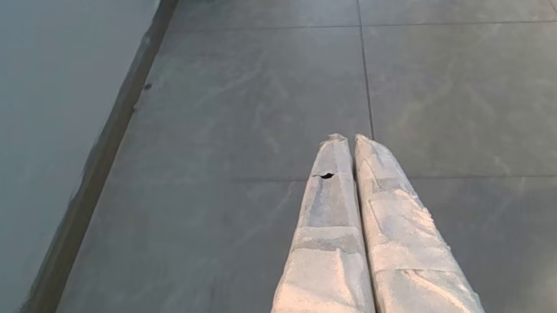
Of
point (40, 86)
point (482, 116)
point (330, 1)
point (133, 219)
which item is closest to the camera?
point (40, 86)

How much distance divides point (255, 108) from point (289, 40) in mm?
317

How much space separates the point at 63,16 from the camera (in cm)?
93.5

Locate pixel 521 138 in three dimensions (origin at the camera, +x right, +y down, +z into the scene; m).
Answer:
(0.567, -0.042, 1.052)

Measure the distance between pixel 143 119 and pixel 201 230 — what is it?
397 millimetres

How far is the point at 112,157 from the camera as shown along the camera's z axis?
3.613 feet

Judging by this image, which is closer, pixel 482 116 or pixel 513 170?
pixel 513 170

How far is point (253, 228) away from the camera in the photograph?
0.940 m

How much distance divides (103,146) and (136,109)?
193 mm

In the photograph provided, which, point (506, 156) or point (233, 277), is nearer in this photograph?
point (233, 277)

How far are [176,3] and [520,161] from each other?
1186 millimetres

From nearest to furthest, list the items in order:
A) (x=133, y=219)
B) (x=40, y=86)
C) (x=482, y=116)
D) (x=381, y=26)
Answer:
(x=40, y=86) → (x=133, y=219) → (x=482, y=116) → (x=381, y=26)

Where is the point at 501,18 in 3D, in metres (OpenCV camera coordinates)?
(0.686, -0.422, 1.404)

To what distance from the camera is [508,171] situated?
98.4 centimetres

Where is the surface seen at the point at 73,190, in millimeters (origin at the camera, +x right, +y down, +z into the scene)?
(-406, 69, 954)

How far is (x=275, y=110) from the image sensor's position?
46.77 inches

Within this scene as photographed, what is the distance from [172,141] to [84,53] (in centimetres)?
26.7

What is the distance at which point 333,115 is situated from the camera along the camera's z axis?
1.157 meters

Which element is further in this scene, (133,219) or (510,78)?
(510,78)

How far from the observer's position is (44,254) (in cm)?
84.6

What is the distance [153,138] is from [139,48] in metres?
0.304

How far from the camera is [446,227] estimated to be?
90.2 cm

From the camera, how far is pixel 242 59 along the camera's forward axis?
4.447ft
